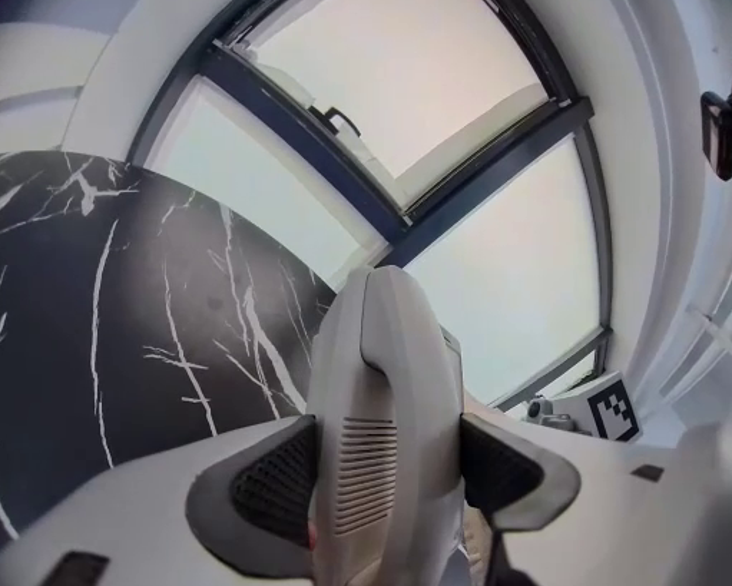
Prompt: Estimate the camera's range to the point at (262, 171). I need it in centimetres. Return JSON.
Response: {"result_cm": 62.0}

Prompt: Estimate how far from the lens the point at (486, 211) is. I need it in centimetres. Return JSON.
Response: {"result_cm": 73.3}

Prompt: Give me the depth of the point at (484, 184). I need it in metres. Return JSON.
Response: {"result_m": 0.585}

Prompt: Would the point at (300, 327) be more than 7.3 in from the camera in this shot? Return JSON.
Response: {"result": true}

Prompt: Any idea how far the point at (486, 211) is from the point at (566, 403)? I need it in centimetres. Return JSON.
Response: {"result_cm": 78.5}

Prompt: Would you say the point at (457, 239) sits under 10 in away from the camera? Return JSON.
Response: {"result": false}

